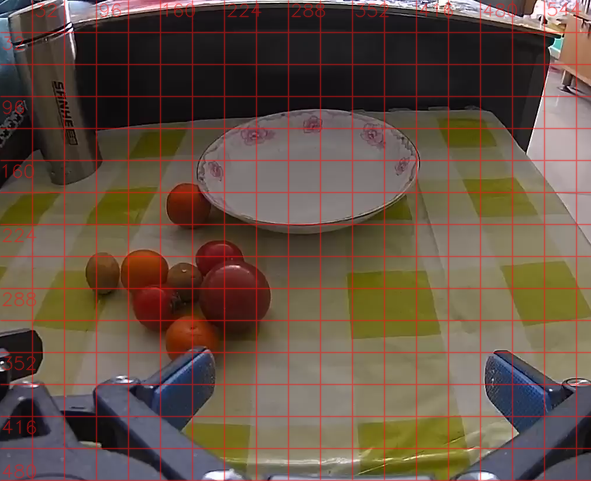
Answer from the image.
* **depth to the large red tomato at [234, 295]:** 25 cm
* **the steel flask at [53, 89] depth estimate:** 35 cm
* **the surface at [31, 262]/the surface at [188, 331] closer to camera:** the surface at [188, 331]
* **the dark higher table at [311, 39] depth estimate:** 43 cm
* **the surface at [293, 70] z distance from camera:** 46 cm
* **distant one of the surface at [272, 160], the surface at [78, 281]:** the surface at [272, 160]
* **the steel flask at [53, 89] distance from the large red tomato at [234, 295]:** 29 cm
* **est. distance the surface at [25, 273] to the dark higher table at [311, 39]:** 36 cm
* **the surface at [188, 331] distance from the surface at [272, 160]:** 21 cm
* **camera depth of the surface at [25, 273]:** 31 cm
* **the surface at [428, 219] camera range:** 34 cm
